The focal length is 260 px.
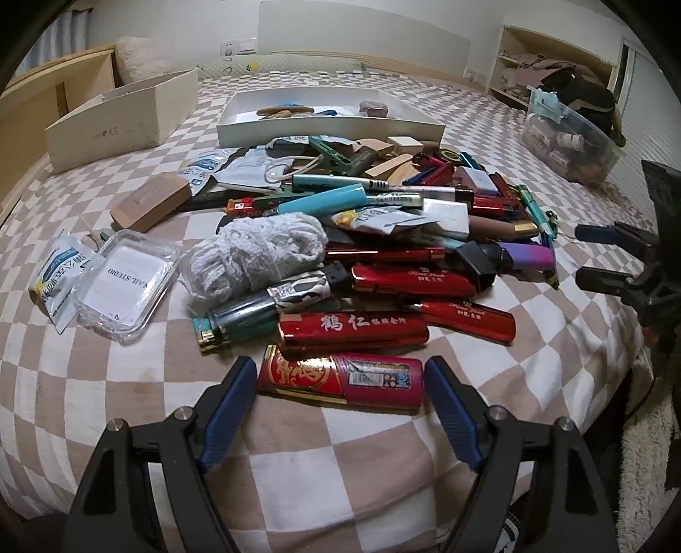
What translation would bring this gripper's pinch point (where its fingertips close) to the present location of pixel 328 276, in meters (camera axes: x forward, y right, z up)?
(0.013, -0.005, 0.043)

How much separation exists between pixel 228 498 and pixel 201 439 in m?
0.05

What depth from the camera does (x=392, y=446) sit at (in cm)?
10.1

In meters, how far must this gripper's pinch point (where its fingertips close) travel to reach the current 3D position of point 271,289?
0.05

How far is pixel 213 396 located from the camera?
8.1 cm

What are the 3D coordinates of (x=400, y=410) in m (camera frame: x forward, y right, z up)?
(0.114, 0.030, -0.057)

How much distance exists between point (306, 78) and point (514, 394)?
3.438 feet

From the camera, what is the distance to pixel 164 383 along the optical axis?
0.344ft

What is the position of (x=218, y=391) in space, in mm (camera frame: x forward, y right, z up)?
(83, -44, -37)

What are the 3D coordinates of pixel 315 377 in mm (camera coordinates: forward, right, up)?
(112, -10, -38)

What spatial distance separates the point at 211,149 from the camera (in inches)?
11.93

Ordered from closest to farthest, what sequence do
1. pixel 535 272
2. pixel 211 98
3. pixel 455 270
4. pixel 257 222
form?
pixel 257 222 → pixel 455 270 → pixel 535 272 → pixel 211 98

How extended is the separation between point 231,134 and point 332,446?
1.040 feet

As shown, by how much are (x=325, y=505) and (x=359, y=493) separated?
0.61 inches

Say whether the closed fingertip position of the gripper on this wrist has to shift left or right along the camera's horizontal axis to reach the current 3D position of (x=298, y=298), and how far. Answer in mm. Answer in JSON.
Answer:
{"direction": "left", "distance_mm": 20}

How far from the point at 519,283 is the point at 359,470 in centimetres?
18.4

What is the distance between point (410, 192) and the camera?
20.9 centimetres

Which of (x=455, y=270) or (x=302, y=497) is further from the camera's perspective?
(x=455, y=270)

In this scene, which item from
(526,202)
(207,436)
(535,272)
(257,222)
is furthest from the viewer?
(526,202)

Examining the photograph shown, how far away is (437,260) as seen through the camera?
15.9 centimetres

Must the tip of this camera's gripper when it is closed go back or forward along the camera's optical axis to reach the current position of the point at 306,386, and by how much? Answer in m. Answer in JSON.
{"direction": "back", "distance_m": 0.019}

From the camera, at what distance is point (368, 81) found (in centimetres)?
77.4

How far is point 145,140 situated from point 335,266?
44.8 centimetres

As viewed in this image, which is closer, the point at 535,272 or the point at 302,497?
the point at 302,497

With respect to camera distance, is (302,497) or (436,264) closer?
(302,497)

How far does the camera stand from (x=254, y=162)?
22.6 centimetres

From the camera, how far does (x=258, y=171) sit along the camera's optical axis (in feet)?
0.69
